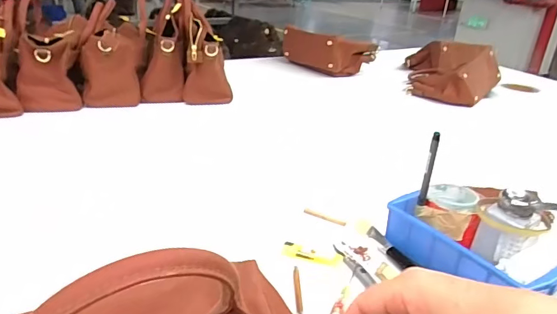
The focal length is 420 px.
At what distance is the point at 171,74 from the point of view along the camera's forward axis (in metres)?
0.99

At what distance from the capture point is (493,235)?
19.99 inches

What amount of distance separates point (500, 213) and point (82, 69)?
2.868 feet

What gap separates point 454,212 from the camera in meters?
0.52

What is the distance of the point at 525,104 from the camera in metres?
1.21

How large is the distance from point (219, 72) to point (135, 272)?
867 millimetres

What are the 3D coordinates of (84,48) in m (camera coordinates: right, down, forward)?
(-0.426, -0.238, 0.912)

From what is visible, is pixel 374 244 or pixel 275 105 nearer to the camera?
pixel 374 244

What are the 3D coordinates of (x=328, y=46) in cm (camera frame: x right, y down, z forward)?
(15.2, -33.6, 126.4)

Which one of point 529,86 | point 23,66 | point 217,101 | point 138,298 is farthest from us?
point 529,86

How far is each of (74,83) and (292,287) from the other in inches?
29.45

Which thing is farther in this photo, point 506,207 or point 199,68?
point 199,68

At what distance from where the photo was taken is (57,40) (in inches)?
34.89

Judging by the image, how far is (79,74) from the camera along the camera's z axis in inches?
37.55

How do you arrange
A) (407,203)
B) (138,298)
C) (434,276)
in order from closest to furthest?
(434,276)
(138,298)
(407,203)

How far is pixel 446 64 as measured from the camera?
1.41 metres

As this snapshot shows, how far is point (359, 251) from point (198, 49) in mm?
609

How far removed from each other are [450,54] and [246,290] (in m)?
1.29

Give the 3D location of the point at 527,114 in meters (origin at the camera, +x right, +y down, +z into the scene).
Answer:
(0.695, -0.118, 1.163)

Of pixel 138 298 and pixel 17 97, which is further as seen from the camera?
pixel 17 97

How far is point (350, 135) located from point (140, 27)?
1.778 ft

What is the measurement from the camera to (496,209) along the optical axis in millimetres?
511

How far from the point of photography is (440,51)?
1417 mm
